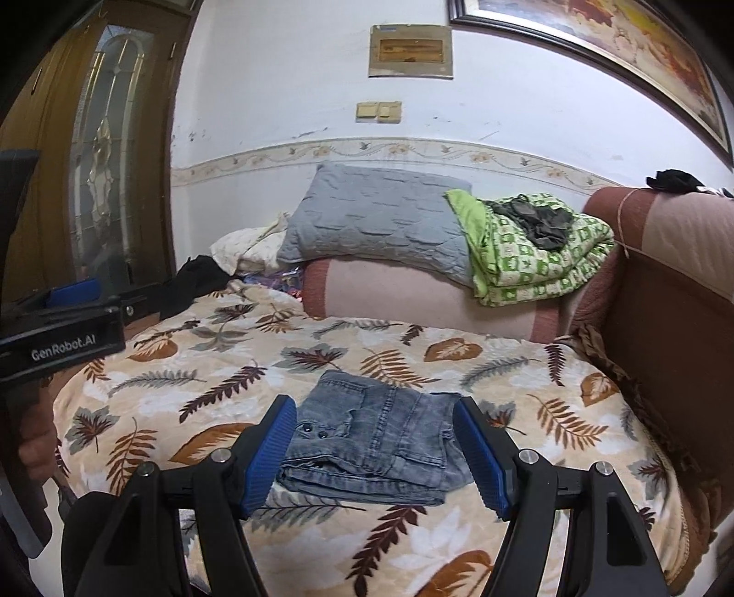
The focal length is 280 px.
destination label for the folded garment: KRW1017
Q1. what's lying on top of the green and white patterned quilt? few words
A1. a crumpled dark grey cloth

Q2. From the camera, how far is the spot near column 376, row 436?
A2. 0.341 meters

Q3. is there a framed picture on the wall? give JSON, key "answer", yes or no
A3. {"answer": "yes"}

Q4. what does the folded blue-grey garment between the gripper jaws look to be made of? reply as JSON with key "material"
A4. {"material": "denim"}

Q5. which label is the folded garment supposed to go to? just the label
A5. KRW1017

